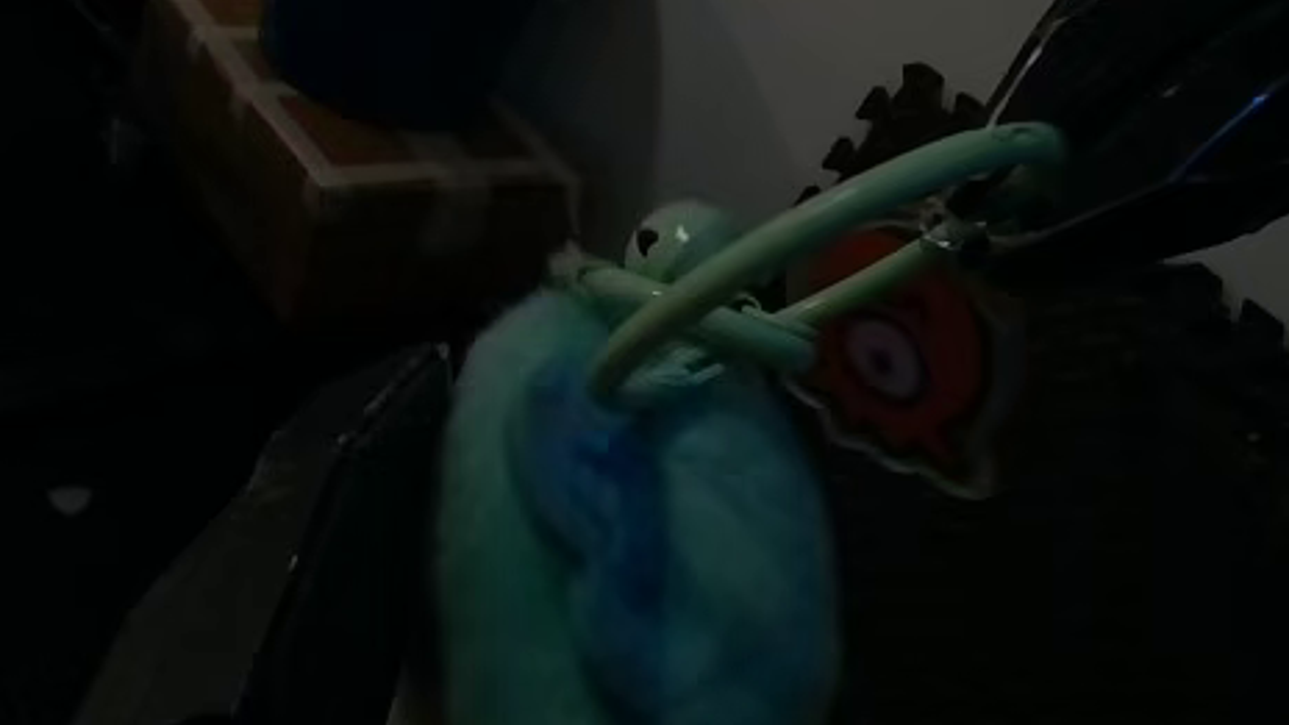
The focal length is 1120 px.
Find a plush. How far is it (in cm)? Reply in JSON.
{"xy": [637, 626], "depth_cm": 8.8}
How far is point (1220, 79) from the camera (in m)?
0.12
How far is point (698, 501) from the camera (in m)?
0.09
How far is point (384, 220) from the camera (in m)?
0.96
